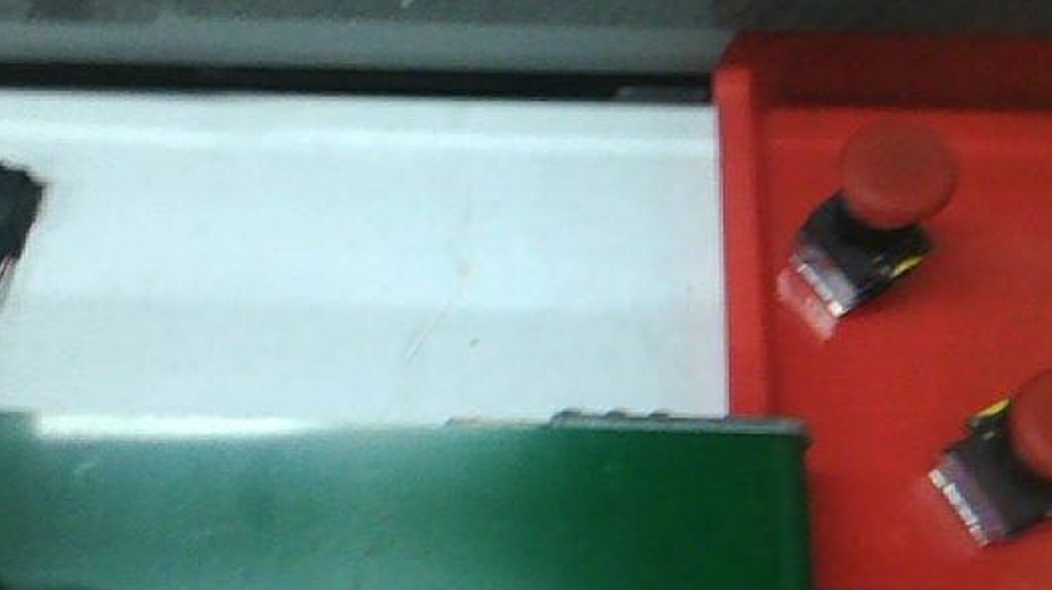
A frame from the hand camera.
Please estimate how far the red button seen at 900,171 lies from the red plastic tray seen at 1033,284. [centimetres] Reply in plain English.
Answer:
Roughly 10.2 cm.
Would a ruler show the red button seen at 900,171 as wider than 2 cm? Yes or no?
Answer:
Yes
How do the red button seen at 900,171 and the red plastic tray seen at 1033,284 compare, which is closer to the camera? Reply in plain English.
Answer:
Pretty sure it's the red button.
